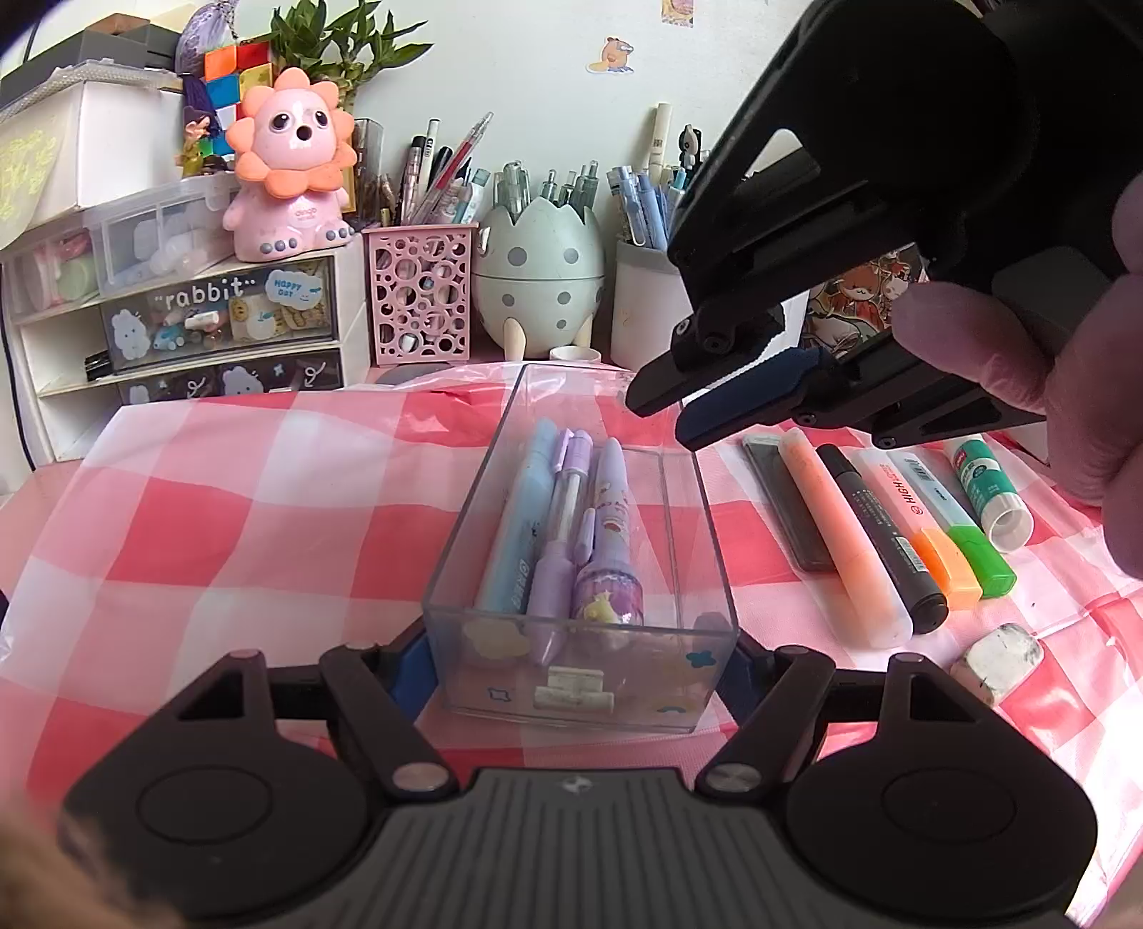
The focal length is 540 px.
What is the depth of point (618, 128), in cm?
33.6
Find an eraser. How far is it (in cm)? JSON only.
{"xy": [1001, 662], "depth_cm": 14.0}
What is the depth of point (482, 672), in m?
0.12
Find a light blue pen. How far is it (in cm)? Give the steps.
Pixel: (522, 522)
Edge pixels: (503, 511), (545, 523)
Size in the image = √((545 − 503)² + (523 − 511)²) = 44 px
Real size ≈ 1.5 cm
Depth = focal length × real size / size in the image = 540 × 1.5 / 44 = 18.4 cm
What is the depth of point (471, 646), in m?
0.11
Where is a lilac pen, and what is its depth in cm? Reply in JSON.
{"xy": [611, 529], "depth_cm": 18.1}
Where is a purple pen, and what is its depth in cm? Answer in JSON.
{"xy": [568, 529], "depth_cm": 18.7}
